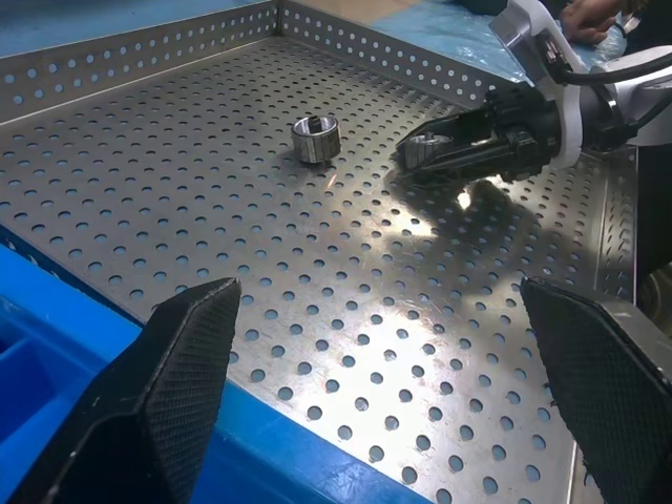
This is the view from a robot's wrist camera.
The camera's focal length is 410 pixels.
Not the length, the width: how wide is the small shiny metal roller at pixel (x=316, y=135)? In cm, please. 4 cm wide.
